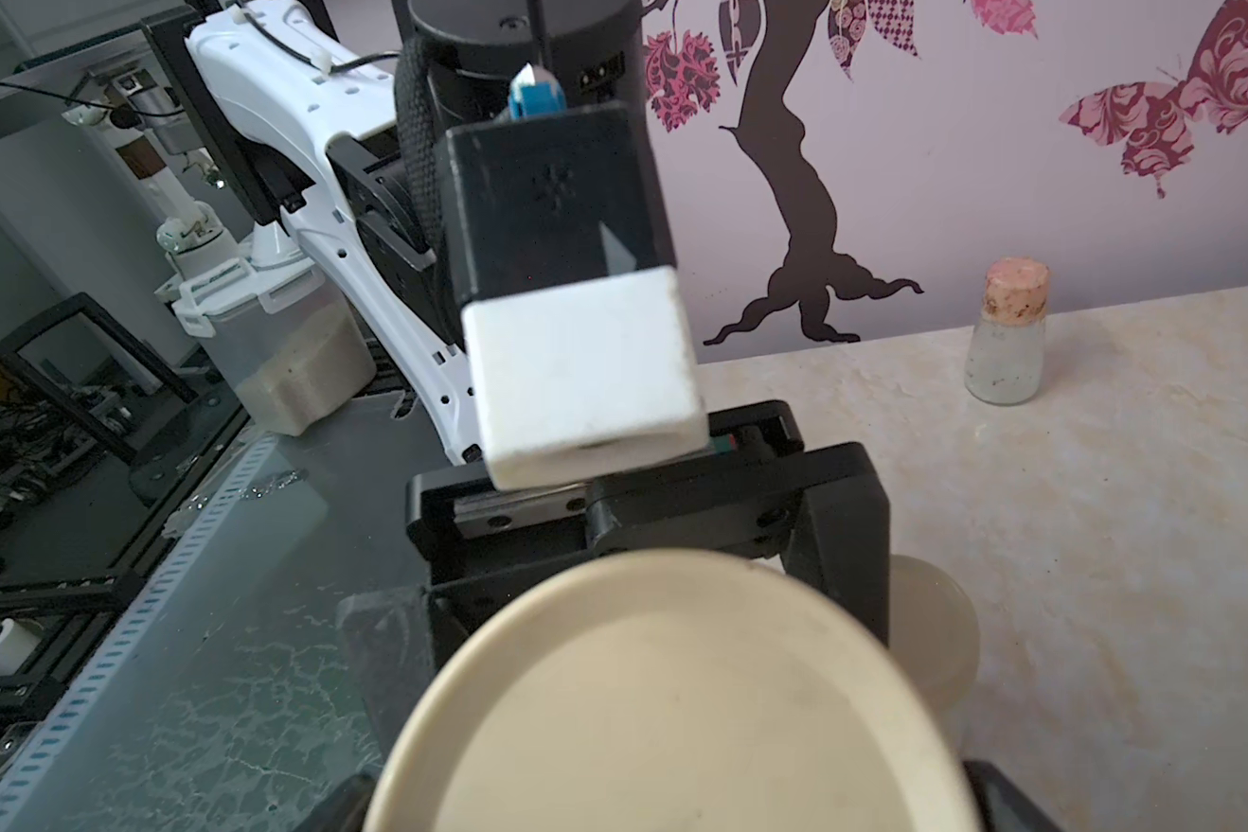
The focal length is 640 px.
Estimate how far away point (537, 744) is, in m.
0.081
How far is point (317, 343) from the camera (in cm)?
77.8
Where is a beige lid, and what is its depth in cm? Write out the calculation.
Pixel: (674, 831)
Edges: (376, 792), (970, 792)
Apparent span = 970 - 376 = 594 px
Physical span ≈ 7.2 cm
Distance = focal length × physical span / apparent span = 640 × 7.2 / 594 = 7.8 cm
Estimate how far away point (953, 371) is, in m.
0.633
